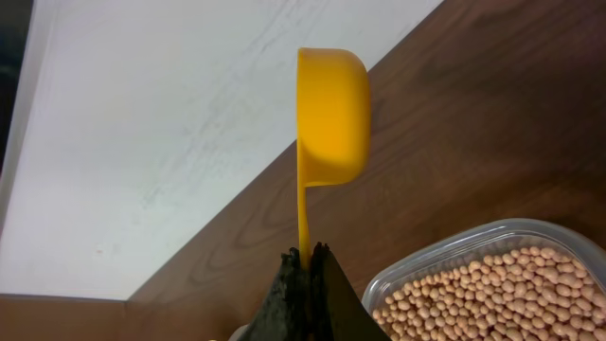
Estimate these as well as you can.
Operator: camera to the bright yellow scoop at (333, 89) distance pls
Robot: Approximately 0.115 m.
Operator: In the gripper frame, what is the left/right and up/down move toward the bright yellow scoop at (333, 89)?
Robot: 0.012 m to the right, 0.050 m up.
